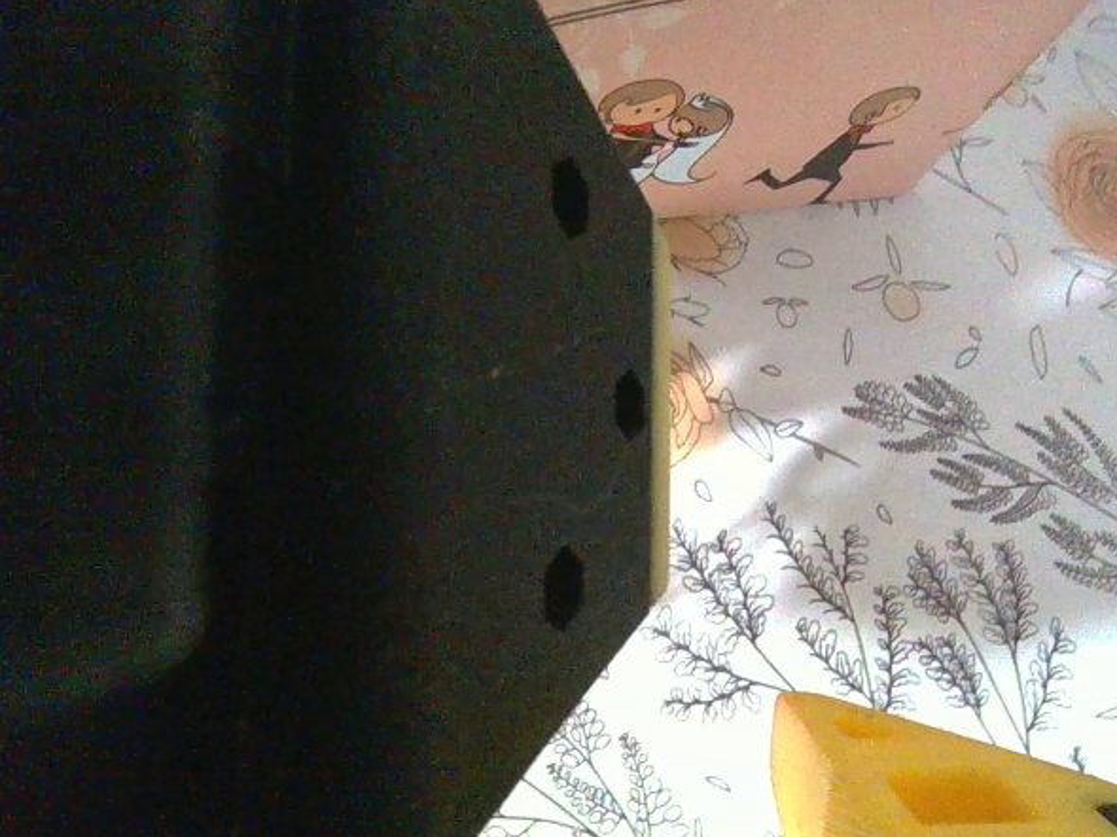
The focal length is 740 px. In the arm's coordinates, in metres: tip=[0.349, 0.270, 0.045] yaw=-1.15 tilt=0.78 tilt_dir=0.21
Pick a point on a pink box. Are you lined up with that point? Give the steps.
Pink box: pixel (739, 105)
Going straight down, the gripper lands at: (579, 724)
Gap right in the image: about 0.022 m
Gap up in the image: about 0.100 m
Image right, in the arm's axes = (cos(yaw), sin(yaw)) = (cos(-1.15), sin(-1.15)) = (0.408, -0.913)
Image up, in the arm's axes = (-sin(yaw), cos(yaw)) = (0.913, 0.408)
Move = gap right * image right + gap up * image up = 0.022 * (0.408, -0.913) + 0.100 * (0.913, 0.408) = (0.100, 0.021) m
New position = tip + move = (0.349, 0.270) + (0.100, 0.021) = (0.449, 0.291) m
Distance to move = sqrt(0.100^2 + 0.021^2) = 0.102 m
Lined up (within 0.02 m)? 0.102 >= 0.02, so no
